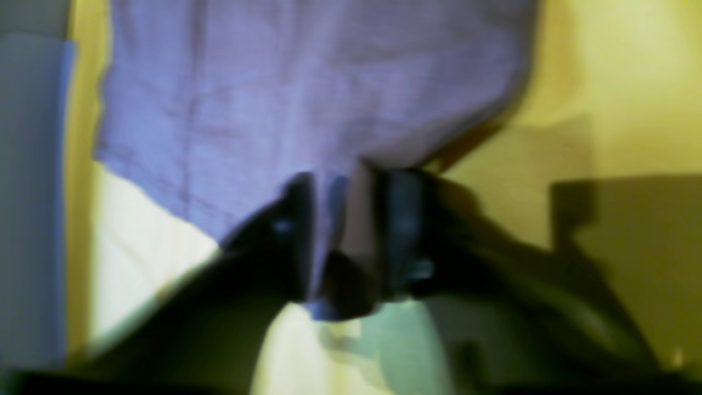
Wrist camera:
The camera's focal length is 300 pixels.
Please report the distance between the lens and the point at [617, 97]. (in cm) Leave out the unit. 6.5
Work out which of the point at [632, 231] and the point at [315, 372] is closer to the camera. point at [632, 231]
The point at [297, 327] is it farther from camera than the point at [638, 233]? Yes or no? Yes
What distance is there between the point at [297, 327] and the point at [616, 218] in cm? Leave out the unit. 11.7
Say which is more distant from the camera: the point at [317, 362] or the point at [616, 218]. point at [317, 362]
